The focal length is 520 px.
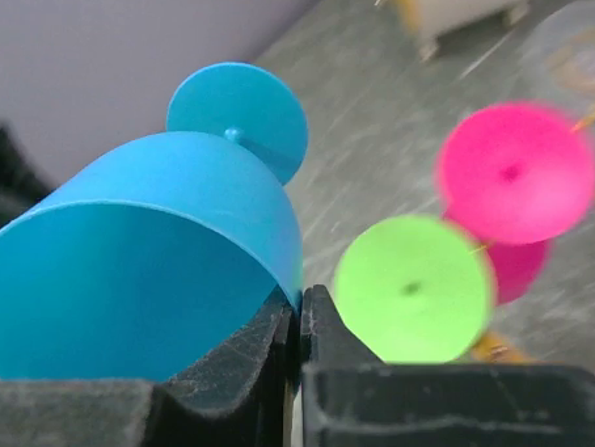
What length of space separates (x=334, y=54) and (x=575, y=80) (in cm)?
55.1

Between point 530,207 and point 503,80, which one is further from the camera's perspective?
point 503,80

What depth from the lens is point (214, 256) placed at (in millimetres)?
194

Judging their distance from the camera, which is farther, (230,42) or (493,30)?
(230,42)

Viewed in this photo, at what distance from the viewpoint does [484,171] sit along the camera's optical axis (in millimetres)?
256

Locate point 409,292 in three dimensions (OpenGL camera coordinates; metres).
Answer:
(0.055, -0.034, -0.249)

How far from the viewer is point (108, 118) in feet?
2.528

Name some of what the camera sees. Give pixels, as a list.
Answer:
- pink glass (517, 173)
- blue wine glass (136, 266)
- green glass (412, 289)

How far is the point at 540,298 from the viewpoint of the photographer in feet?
1.769

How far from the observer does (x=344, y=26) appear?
78.3cm

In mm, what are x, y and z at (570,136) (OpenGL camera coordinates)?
(135, 43, -247)

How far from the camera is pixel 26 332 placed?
153 mm

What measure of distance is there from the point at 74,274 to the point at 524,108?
8.69 inches

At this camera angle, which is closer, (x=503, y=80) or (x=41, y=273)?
(x=41, y=273)

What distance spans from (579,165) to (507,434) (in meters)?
0.245

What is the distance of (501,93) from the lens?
64.7cm

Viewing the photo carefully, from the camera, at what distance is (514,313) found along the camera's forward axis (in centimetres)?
54.3

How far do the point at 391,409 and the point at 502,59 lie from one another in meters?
0.720
